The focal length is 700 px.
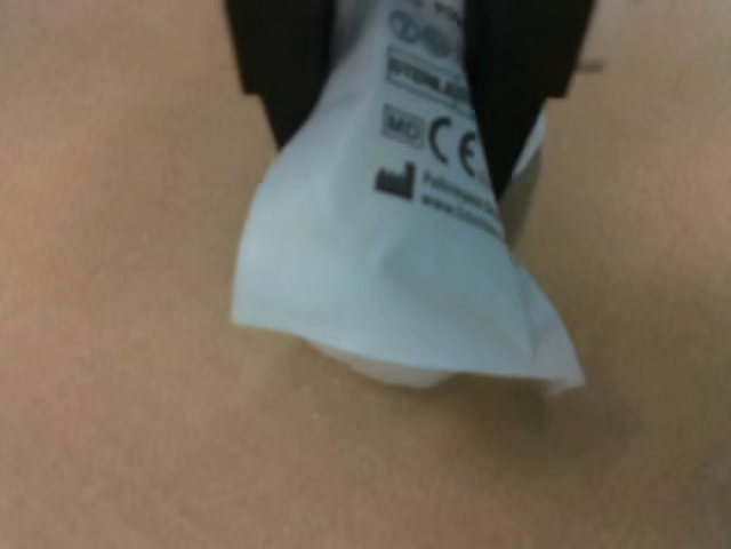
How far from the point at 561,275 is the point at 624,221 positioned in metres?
0.02

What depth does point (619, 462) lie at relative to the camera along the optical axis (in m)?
0.11

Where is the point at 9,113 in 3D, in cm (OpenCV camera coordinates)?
(-7.1, -3.1, 14.0)

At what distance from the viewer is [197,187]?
5.26 inches

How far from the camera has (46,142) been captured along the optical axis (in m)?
0.14

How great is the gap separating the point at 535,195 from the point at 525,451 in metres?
0.05

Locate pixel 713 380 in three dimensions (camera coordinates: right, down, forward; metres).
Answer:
(0.057, 0.018, 0.119)

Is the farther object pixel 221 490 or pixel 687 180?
pixel 687 180

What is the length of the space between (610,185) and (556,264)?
0.02 metres

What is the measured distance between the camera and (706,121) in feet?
0.47

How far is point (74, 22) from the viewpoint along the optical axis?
152 mm

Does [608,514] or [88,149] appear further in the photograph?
[88,149]

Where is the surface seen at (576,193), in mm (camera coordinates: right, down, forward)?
(40, -15, 135)

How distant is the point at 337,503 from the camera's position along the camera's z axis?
0.354 ft

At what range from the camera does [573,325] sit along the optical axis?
0.12 meters

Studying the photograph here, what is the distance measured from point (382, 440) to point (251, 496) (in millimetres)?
22

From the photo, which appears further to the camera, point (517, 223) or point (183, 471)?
point (517, 223)

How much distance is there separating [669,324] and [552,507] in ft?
0.13

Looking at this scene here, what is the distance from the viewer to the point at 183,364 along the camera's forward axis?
117 millimetres

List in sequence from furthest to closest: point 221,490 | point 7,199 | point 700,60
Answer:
point 700,60 > point 7,199 > point 221,490

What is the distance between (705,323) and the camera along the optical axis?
0.12 metres

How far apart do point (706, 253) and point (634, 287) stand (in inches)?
0.63

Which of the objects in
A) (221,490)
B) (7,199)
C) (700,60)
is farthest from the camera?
(700,60)
